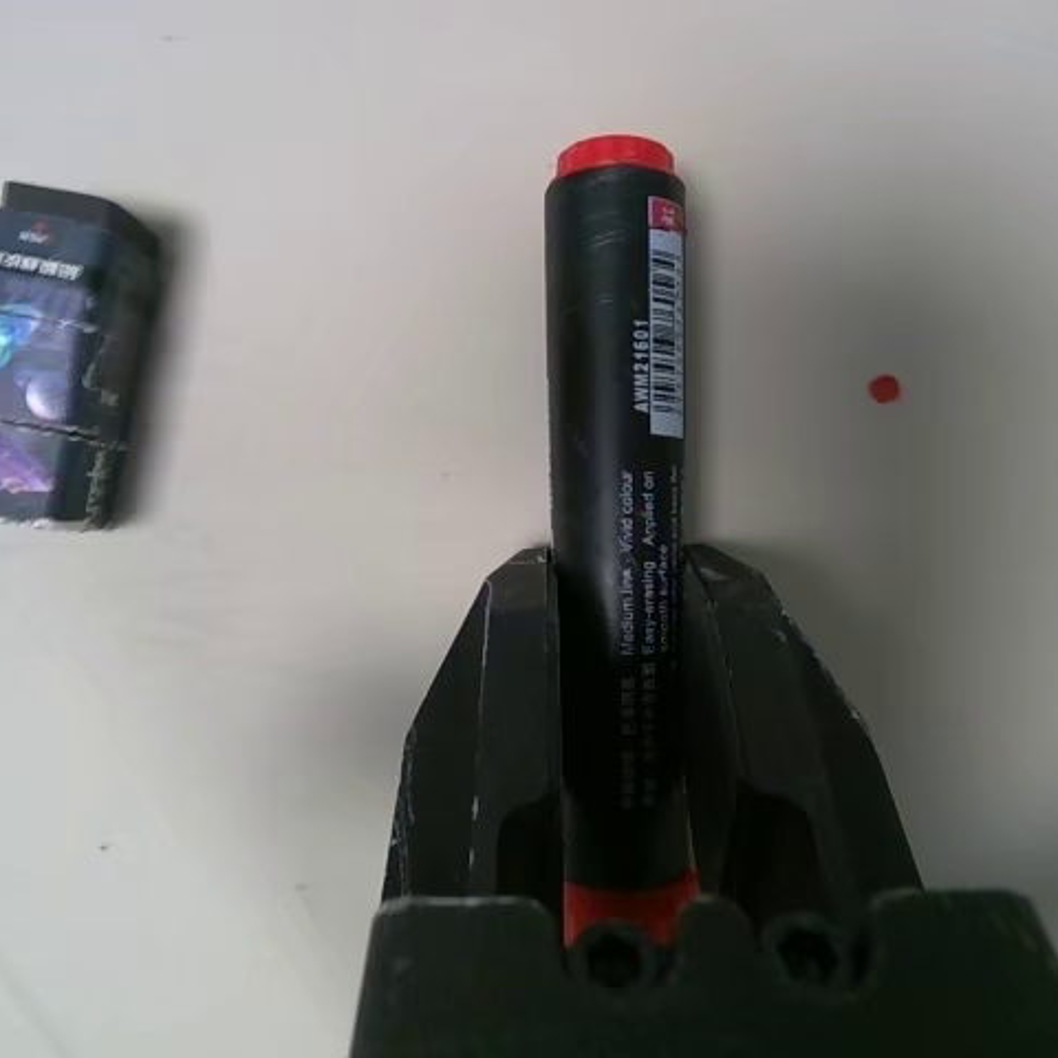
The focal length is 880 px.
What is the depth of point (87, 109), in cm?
12.1
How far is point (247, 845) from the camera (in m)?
0.12
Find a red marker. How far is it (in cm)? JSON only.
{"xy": [613, 373], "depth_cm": 10.8}
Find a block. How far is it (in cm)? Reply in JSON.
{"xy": [42, 351], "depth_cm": 10.7}
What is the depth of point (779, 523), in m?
0.12
